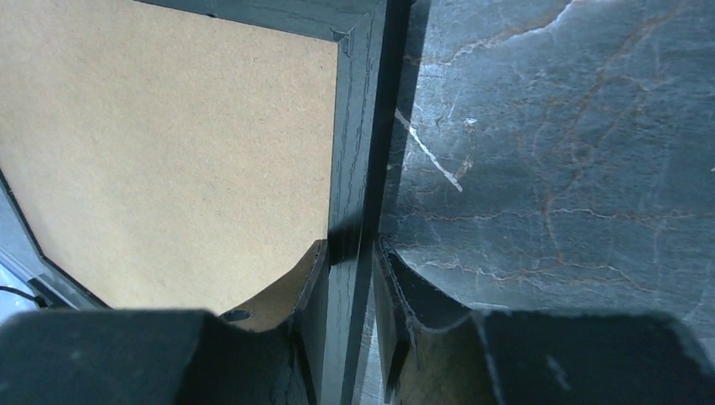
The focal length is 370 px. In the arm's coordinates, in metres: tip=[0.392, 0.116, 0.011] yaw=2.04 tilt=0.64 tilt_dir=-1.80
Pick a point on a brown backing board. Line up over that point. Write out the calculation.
Brown backing board: at (167, 105)
Spot straight below the gripper: (353, 242)
Offset right in the image: about -0.107 m
Offset up in the image: about 0.044 m
Image right, in the arm's axes = (cos(yaw), sin(yaw)) = (cos(2.04), sin(2.04)) = (-0.452, 0.892)
Image up, in the arm's axes = (-sin(yaw), cos(yaw)) = (-0.892, -0.452)
Move = offset right * image right + offset up * image up = -0.107 * (-0.452, 0.892) + 0.044 * (-0.892, -0.452) = (0.009, -0.115) m
Goal = tip + move = (0.392, 0.116) + (0.009, -0.115) = (0.401, 0.001) m
Distance to move = sqrt(0.009^2 + (-0.115)^2) = 0.115 m
Lined up to begin with (within 0.02 m)? 0.115 >= 0.02, so no
